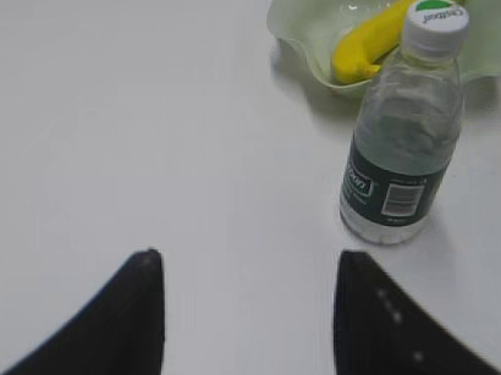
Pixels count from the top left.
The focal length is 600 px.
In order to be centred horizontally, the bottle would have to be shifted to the left.
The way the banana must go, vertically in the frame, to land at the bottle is down.
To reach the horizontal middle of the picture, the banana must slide left.
